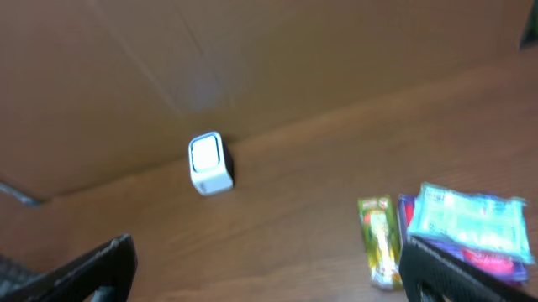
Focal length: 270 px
Moving straight along its axis, the tool tip reaches the level of the green packet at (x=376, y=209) after 30 cm.
Centering the tool tip on the green packet calls for a sideways translation of 18 cm to the right.
